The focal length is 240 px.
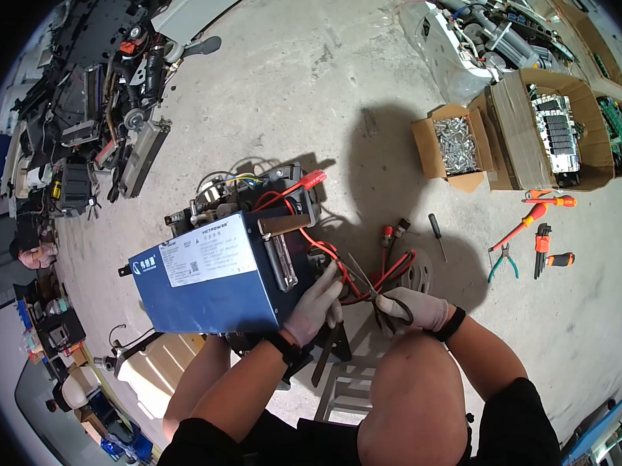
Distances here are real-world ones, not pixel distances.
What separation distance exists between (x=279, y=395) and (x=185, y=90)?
128.7 cm

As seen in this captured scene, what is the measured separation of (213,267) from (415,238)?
49.4 cm

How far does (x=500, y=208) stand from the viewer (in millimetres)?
513

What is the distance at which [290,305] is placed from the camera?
38.5 cm

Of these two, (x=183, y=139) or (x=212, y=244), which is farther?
(x=183, y=139)

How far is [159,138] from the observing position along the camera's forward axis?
73.6 centimetres

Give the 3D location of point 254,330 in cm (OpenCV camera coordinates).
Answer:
(-9.0, 15.0, 34.3)

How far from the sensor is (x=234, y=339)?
0.450 metres

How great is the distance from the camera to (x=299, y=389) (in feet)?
2.521

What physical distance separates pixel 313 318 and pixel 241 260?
0.151 meters

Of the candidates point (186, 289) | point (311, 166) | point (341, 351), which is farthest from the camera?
point (311, 166)

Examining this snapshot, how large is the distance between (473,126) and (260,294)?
60.7cm

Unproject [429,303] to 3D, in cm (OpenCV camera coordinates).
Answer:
(19.7, 11.7, 35.1)

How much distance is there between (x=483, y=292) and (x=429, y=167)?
405 mm

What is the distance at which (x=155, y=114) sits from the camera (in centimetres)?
78.3

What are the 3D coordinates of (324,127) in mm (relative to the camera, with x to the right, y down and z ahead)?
(34, -292, 613)

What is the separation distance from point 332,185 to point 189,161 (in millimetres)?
529

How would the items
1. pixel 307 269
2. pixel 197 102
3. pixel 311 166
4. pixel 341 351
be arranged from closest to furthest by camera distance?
pixel 307 269 < pixel 341 351 < pixel 311 166 < pixel 197 102

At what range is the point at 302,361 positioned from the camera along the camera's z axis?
0.393 m

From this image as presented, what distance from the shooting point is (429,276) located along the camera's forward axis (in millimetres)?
554

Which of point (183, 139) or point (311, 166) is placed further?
point (183, 139)

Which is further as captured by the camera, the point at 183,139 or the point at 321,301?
the point at 183,139

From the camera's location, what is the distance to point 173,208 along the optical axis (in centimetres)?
81.2
